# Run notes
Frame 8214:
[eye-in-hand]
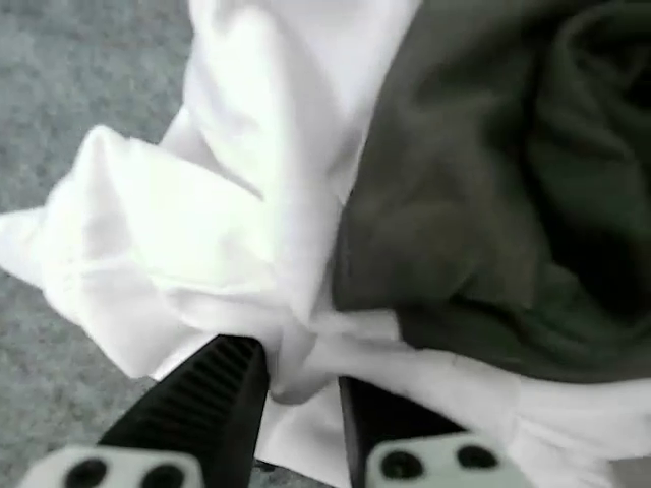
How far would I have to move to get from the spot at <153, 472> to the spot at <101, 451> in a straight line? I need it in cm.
The distance separating the spot at <153, 472> and the spot at <101, 451> is roughly 1.0cm.
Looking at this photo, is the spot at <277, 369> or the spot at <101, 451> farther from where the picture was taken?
Of the spot at <277, 369> and the spot at <101, 451>, the one with the larger depth is the spot at <277, 369>.
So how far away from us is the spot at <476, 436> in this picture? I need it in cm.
From the viewpoint of this photo, the spot at <476, 436> is 7.6cm away.
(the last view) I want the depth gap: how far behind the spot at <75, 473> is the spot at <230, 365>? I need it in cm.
Along the optical axis, the spot at <230, 365> lies beyond the spot at <75, 473> by 3.3cm.
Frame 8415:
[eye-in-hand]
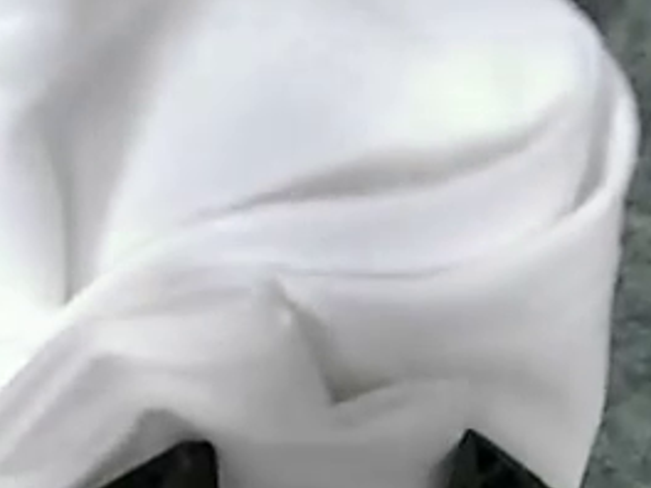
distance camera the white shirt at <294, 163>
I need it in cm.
The camera's distance to the white shirt at <294, 163> comes out to 10.9cm.
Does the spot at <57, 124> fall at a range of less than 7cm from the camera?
No
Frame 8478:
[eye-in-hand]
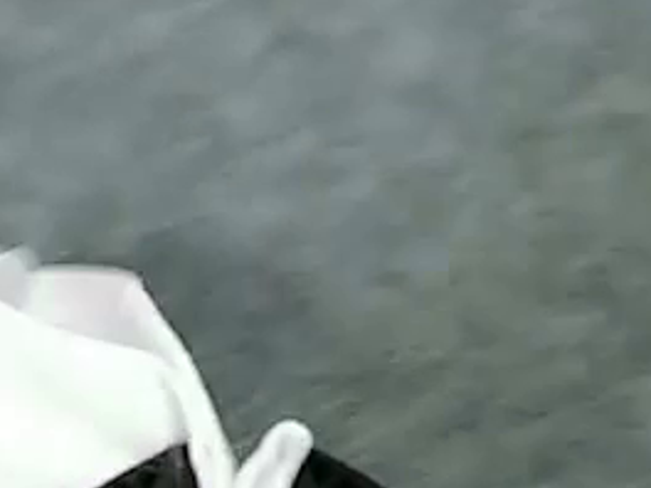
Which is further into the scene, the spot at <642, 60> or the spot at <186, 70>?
Comparing the spot at <186, 70> and the spot at <642, 60>, the more distant object is the spot at <642, 60>.
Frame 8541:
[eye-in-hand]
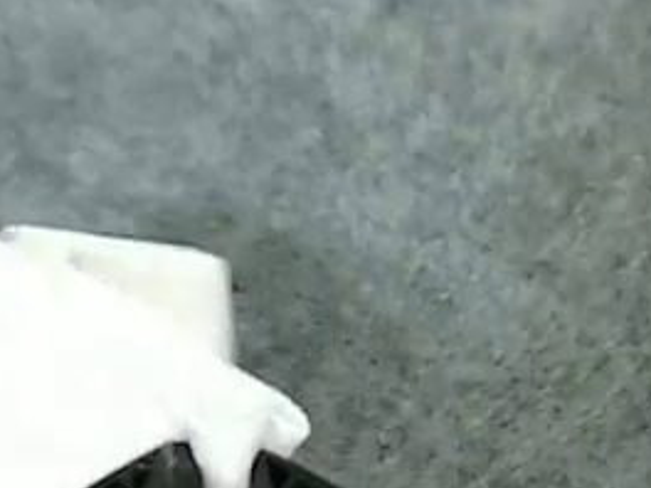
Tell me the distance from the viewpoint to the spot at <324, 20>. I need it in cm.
The z-distance from the camera to the spot at <324, 20> is 16.9cm.
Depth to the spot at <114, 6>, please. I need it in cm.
The spot at <114, 6> sits 16.0cm from the camera.
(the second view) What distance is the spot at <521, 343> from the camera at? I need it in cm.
The estimated depth of the spot at <521, 343> from the camera is 11.7cm.
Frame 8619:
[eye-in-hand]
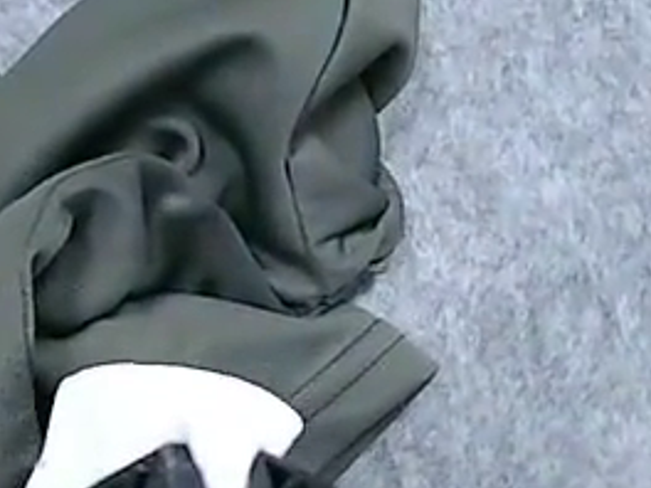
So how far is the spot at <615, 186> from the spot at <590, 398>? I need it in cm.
The Euclidean distance from the spot at <615, 186> to the spot at <590, 398> measures 5.7cm.
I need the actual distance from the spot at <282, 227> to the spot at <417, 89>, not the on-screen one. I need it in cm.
In the real scene, the spot at <282, 227> and the spot at <417, 89> are separated by 6.9cm, point to point.
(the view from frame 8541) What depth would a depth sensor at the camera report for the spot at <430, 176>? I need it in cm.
The camera's distance to the spot at <430, 176> comes out to 17.2cm.
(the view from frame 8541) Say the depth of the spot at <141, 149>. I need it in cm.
Along the camera's viewing axis, the spot at <141, 149> is 16.1cm out.
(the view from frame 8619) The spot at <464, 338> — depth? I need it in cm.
The camera's distance to the spot at <464, 338> comes out to 28.1cm.
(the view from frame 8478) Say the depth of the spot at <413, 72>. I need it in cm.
Looking through the camera, the spot at <413, 72> is about 20.8cm away.
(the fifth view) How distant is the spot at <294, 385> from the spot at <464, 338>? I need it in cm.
The Euclidean distance from the spot at <464, 338> to the spot at <294, 385> measures 5.7cm.
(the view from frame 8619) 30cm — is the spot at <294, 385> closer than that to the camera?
Yes
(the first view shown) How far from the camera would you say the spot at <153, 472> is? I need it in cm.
The depth of the spot at <153, 472> is 6.9cm.
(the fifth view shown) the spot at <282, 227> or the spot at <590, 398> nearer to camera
Of the spot at <282, 227> and the spot at <590, 398>, nearest the camera position is the spot at <282, 227>.
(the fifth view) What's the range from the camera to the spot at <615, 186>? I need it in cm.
The distance from the camera to the spot at <615, 186> is 30.5cm.
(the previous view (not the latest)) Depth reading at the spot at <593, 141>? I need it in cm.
The image puts the spot at <593, 141> at a depth of 17.9cm.
